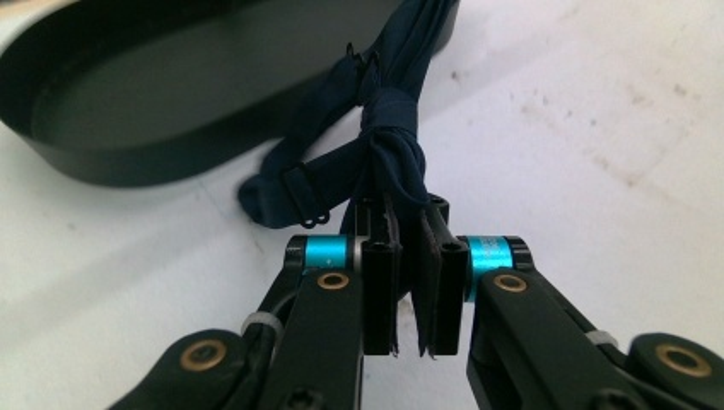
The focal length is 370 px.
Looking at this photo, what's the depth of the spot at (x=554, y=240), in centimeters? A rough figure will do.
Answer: ~18cm
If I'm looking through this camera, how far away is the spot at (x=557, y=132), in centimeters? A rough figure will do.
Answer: ~22cm
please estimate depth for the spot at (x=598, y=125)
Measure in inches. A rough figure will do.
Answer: ~9in
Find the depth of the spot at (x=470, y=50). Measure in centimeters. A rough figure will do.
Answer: ~27cm
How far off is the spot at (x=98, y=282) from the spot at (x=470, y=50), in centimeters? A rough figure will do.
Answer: ~26cm
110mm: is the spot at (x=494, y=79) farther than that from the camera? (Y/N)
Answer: Y
